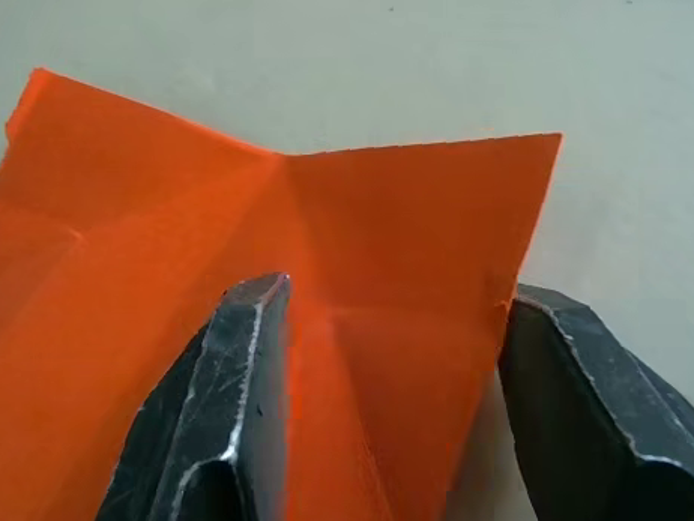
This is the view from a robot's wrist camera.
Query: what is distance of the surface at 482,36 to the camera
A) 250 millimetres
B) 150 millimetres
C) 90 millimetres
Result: B
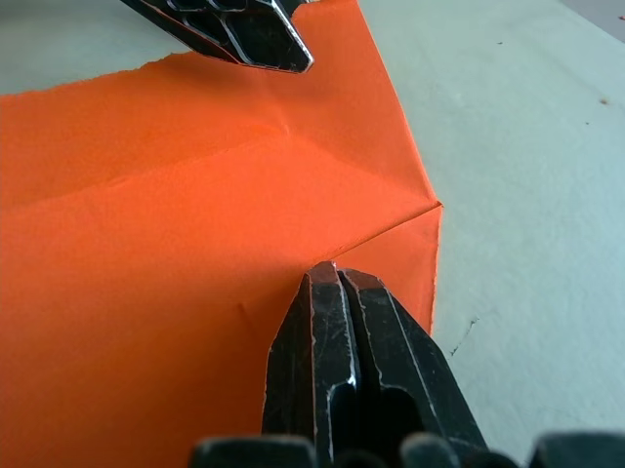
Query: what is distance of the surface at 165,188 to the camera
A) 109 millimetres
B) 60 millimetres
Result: A
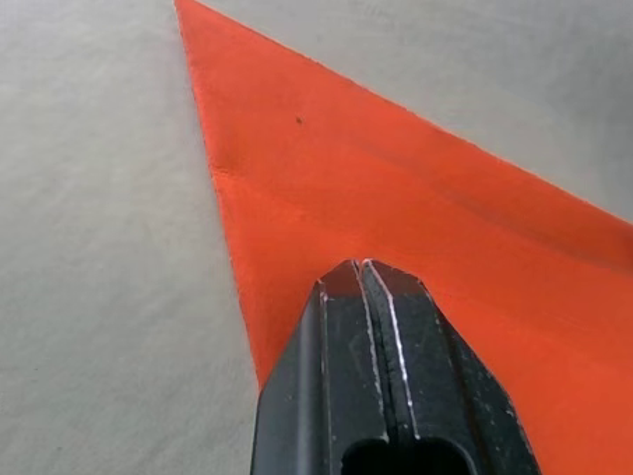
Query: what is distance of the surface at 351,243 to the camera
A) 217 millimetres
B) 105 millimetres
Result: B
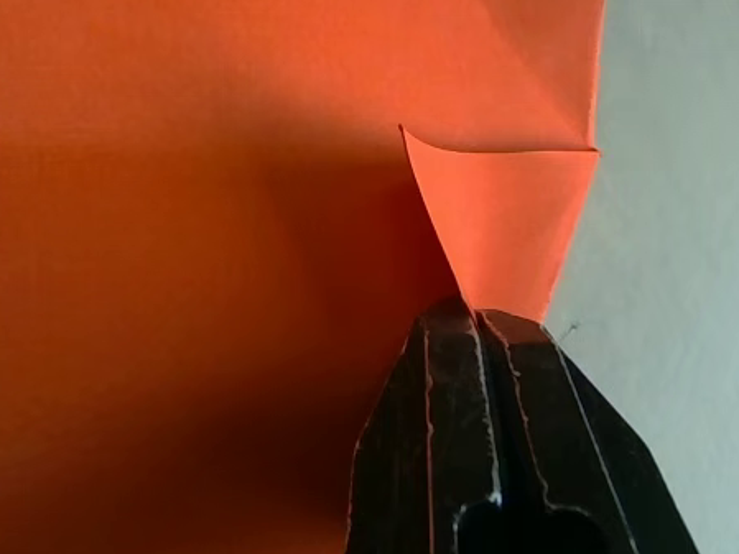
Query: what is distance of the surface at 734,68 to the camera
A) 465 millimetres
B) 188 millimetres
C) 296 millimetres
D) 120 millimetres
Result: B
